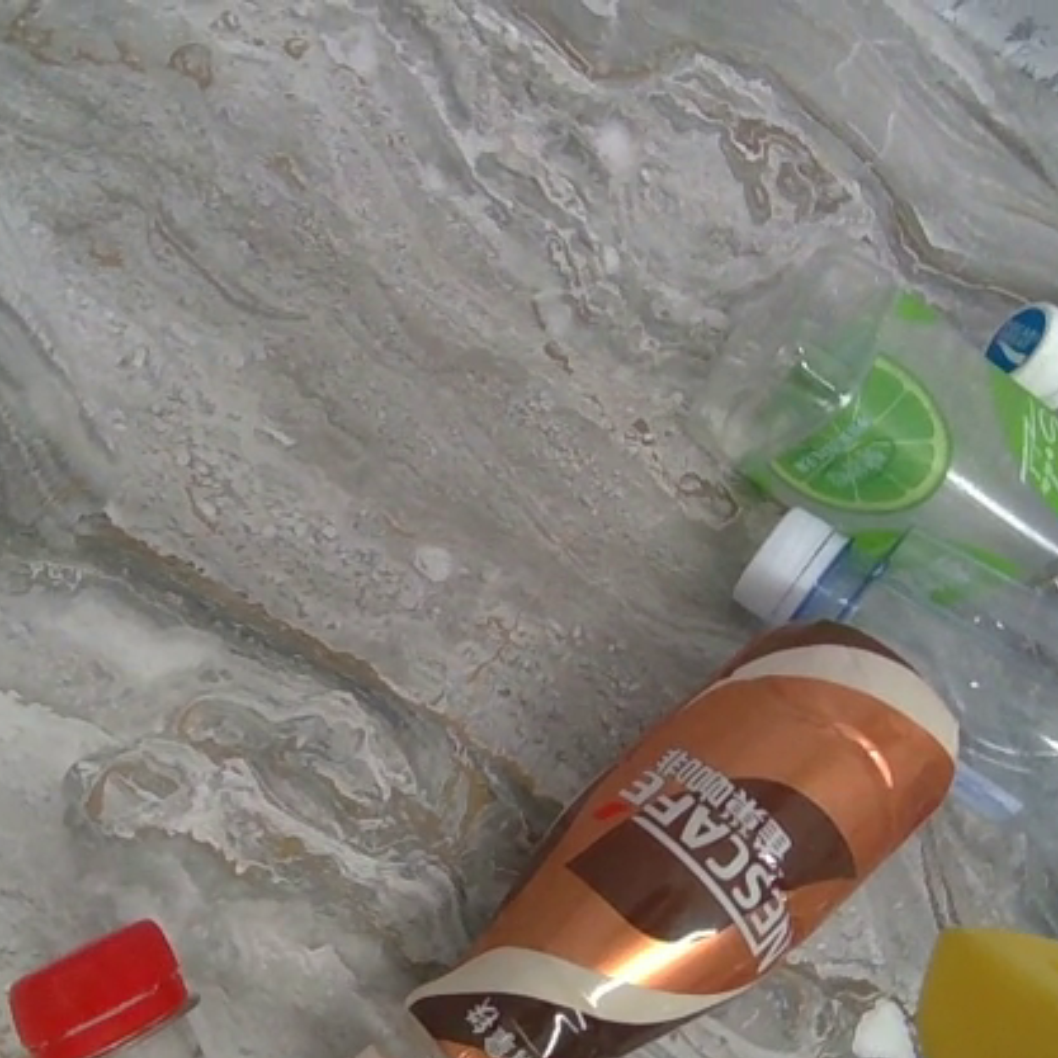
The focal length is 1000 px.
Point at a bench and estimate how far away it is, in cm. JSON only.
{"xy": [229, 381], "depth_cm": 26.7}
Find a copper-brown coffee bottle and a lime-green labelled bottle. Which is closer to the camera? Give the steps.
Copper-brown coffee bottle: pixel (711, 876), depth ≈ 20.5 cm
Lime-green labelled bottle: pixel (901, 445), depth ≈ 26.4 cm
Depths: 20.5 < 26.4
Closer: copper-brown coffee bottle
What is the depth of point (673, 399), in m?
0.312
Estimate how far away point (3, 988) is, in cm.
20.9
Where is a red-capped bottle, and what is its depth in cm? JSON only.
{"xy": [102, 995], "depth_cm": 17.4}
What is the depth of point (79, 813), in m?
0.224
